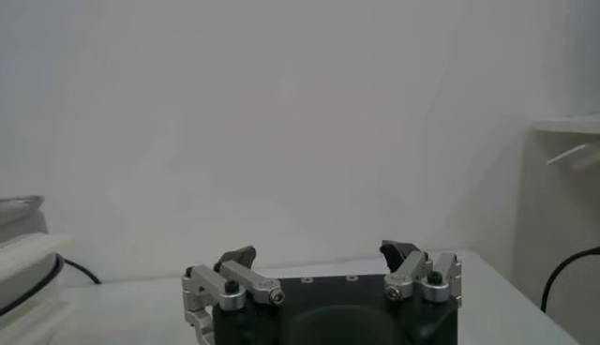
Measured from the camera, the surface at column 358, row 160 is 549 mm away.
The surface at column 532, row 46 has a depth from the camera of 499 mm.
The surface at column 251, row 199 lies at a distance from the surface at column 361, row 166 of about 209 mm.
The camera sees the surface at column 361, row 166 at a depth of 552 mm.
